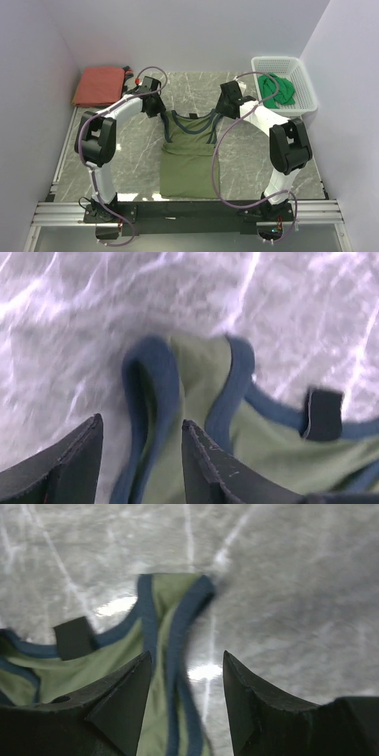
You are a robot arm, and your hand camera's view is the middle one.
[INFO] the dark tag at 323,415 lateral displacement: right 129 mm
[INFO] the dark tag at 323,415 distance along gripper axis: 63 mm
